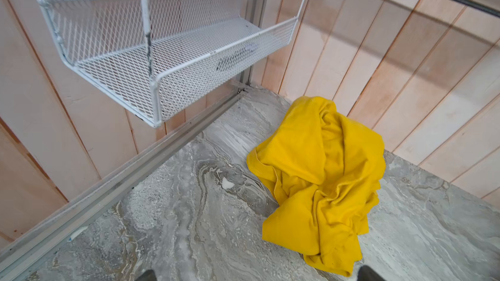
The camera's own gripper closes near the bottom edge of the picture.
**how far ahead of the gripper tips is the cloth near <317, 184> along its axis
Answer in centimetres.**
19.8

**Give the lateral move that would center the gripper on the cloth near <317, 184>. Answer in centimetres.**
right 9.5

